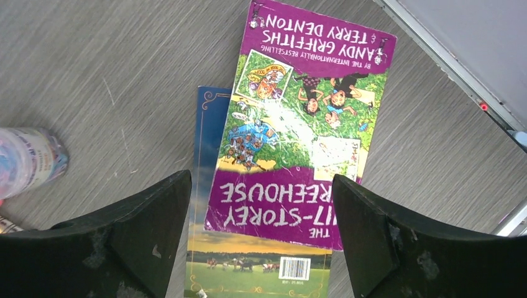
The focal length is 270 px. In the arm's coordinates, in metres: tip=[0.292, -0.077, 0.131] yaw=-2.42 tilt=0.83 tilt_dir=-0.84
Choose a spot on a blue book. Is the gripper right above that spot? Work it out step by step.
Blue book: pixel (205, 143)
Spot straight below the gripper: (262, 164)
Error right in the image ~ -0.056 m
Error up in the image ~ 0.017 m
Image right, in the arm's axes = (cos(yaw), sin(yaw)) = (cos(-2.42), sin(-2.42)) = (-0.751, -0.661)
Image up, in the arm's axes = (-sin(yaw), cos(yaw)) = (0.661, -0.751)
Move = error right * image right + error up * image up = -0.056 * (-0.751, -0.661) + 0.017 * (0.661, -0.751) = (0.053, 0.024) m
Goal = tip + move = (0.292, -0.077) + (0.053, 0.024) = (0.345, -0.053) m
Length of the move = sqrt(0.053**2 + 0.024**2) = 0.058 m
Lined up (within 0.02 m)? 0.058 >= 0.02, so no
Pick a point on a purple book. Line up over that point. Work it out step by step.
Purple book: pixel (298, 124)
Spot straight below the gripper: (262, 164)
Error right in the image ~ 0.030 m
Error up in the image ~ 0.035 m
Image right, in the arm's axes = (cos(yaw), sin(yaw)) = (cos(-2.42), sin(-2.42)) = (-0.751, -0.661)
Image up, in the arm's axes = (-sin(yaw), cos(yaw)) = (0.661, -0.751)
Move = error right * image right + error up * image up = 0.030 * (-0.751, -0.661) + 0.035 * (0.661, -0.751) = (0.001, -0.046) m
Goal = tip + move = (0.292, -0.077) + (0.001, -0.046) = (0.293, -0.123) m
Length of the move = sqrt(0.001**2 + (-0.046)**2) = 0.046 m
Lined up already (within 0.02 m)? 0.046 >= 0.02, so no
